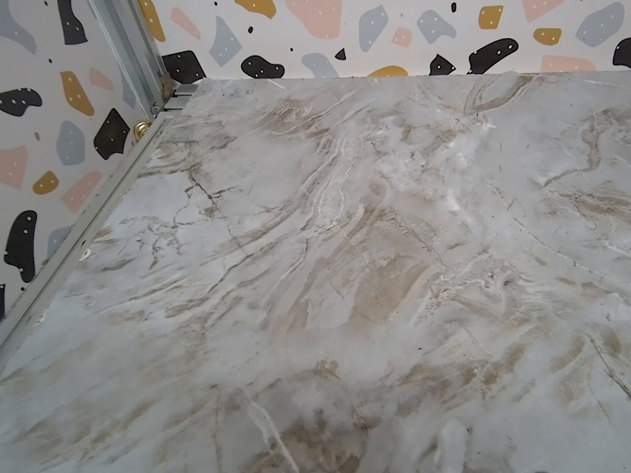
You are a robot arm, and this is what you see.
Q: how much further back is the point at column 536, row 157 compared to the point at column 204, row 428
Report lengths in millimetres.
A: 114 mm
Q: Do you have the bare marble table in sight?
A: yes
